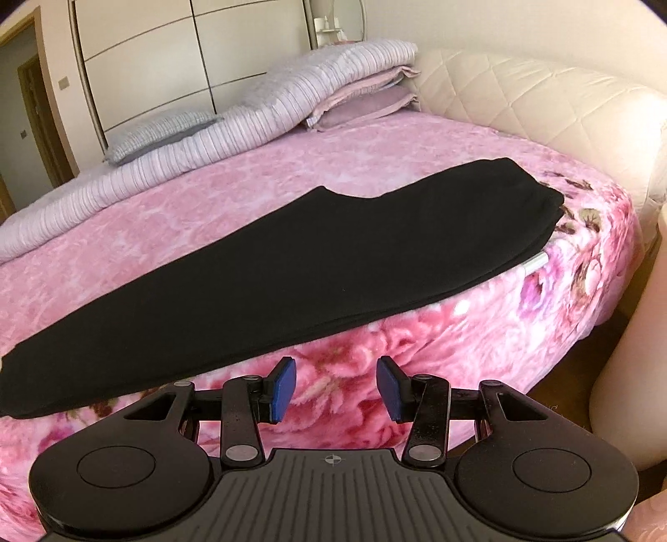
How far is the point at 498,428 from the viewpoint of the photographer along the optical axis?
0.201ft

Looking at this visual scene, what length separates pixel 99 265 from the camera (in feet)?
1.69

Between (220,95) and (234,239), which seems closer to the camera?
(234,239)

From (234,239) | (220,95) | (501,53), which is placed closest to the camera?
(234,239)

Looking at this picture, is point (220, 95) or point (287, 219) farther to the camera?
point (220, 95)

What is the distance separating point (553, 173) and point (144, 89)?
2289 millimetres

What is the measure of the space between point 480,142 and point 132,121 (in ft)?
7.00

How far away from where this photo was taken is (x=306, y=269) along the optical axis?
1.100 feet

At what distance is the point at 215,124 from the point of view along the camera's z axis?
84.3 centimetres

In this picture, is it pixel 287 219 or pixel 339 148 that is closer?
pixel 287 219

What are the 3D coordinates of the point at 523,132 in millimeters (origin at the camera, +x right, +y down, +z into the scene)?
(507, -419, 643)

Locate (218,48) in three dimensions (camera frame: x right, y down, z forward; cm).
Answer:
(-78.8, -164.8, 155.8)

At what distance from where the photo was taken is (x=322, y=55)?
86.0 cm

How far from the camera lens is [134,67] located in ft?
4.48

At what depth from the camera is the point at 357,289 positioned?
0.993ft

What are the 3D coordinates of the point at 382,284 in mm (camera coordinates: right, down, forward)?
(48, -5, 303)

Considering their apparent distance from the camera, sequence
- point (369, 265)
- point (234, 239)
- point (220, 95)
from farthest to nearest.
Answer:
point (220, 95), point (234, 239), point (369, 265)

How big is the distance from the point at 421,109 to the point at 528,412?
3.741ft

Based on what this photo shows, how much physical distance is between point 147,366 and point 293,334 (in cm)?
14.9

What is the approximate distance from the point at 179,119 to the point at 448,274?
1.06m

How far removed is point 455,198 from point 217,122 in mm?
889

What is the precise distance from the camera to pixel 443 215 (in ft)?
1.21

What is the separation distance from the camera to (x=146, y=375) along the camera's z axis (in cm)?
24.8
